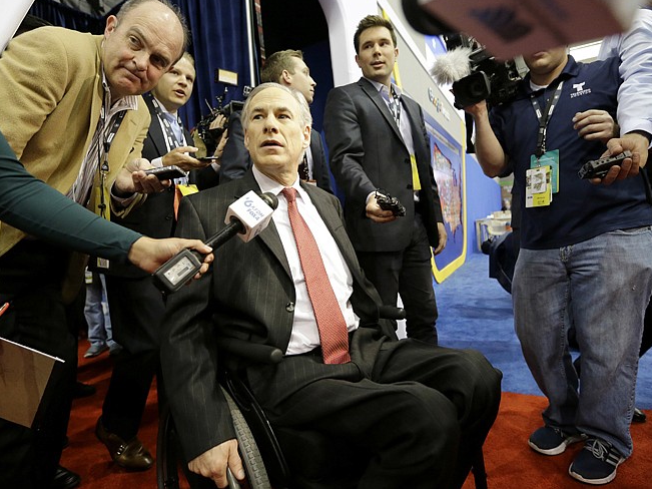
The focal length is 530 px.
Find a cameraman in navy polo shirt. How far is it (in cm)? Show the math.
Position in the image: (576, 252)
Edges: (558, 50), (600, 483)
Span in pixels = sqrt((600 - 558)^2 + (483 - 50)^2) = 435 px
Physical span: about 146.6 cm
Depth = focal length * physical span / span in pixels = 530 * 146.6 / 435 = 178.6 cm
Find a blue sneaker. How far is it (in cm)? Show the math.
Position in the image: (596, 463)
Edges: (571, 476), (617, 451)
Span in pixels = sqrt((617 - 571)^2 + (476 - 451)^2) = 52 px
Physical span: about 16.9 cm
Depth = focal length * physical span / span in pixels = 530 * 16.9 / 52 = 172.2 cm
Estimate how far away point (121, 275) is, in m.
1.883
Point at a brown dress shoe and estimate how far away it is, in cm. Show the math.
Position in the image: (124, 449)
Edges: (96, 430), (149, 467)
Span in pixels = sqrt((149 - 96)^2 + (467 - 430)^2) = 65 px
Physical span: about 23.8 cm
Depth = focal length * physical span / span in pixels = 530 * 23.8 / 65 = 194.1 cm
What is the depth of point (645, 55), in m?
1.675
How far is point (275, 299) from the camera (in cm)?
134.6
